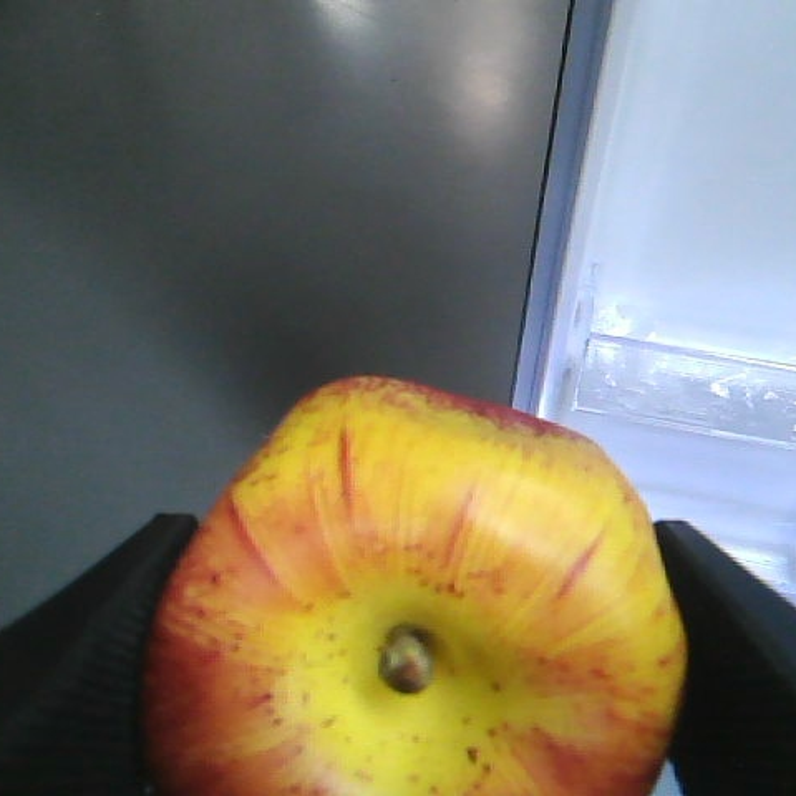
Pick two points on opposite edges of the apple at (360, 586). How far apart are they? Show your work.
True span ≈ 6.0 cm
Endpoints: (166, 586), (667, 586)
Apparent span = 667 - 166 = 501 px
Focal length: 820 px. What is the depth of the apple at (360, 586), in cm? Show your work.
Distance = focal length · true span / apparent span = 820 · 6.0 / 501 = 9.8 cm
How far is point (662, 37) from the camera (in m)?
0.47
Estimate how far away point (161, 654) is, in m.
0.09
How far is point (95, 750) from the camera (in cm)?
8.0
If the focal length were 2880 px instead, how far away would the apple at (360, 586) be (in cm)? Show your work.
Distance = focal length · true span / apparent span = 2880 · 6.0 / 501 = 34.5 cm
